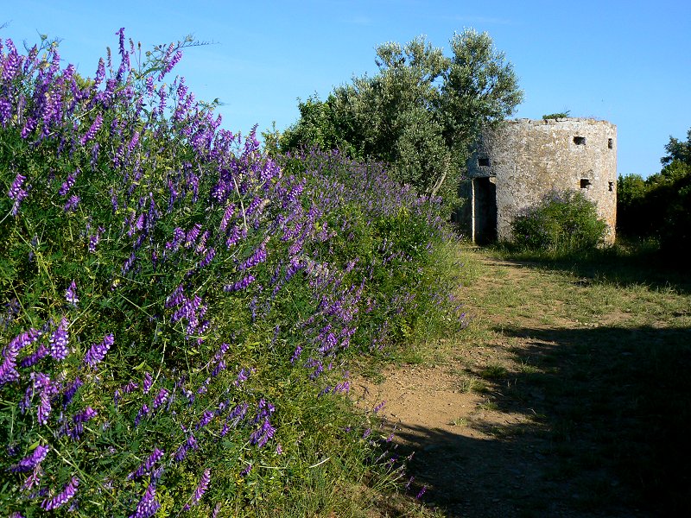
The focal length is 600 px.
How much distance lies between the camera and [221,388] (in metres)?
3.61

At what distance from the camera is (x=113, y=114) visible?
3.77 m

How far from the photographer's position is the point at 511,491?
4.85m

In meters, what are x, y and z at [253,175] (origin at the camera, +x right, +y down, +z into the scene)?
(-0.66, -0.60, 4.31)

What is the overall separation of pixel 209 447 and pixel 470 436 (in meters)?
3.28

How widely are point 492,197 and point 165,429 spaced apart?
60.0 feet

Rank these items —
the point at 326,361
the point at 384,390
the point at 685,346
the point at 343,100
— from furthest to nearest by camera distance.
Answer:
the point at 343,100
the point at 685,346
the point at 384,390
the point at 326,361

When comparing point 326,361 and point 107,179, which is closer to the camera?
point 107,179

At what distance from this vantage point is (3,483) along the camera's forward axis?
8.60 feet

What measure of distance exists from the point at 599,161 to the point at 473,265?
7.34 meters

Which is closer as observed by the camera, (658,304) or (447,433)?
(447,433)

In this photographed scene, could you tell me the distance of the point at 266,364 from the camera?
4.23 meters

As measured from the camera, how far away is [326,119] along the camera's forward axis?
18047 millimetres

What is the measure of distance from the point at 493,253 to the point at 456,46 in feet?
21.9

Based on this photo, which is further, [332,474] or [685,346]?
[685,346]

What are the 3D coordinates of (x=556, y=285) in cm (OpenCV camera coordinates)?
(456, 57, 1296)

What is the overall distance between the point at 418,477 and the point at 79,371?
304 centimetres

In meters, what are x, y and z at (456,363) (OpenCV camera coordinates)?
(1.47, 1.39, 7.96)

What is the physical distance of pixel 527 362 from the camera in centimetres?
809

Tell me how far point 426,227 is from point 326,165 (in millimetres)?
2614

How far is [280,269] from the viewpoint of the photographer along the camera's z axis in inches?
170

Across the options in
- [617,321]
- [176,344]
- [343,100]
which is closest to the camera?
[176,344]

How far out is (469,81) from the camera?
1862 centimetres
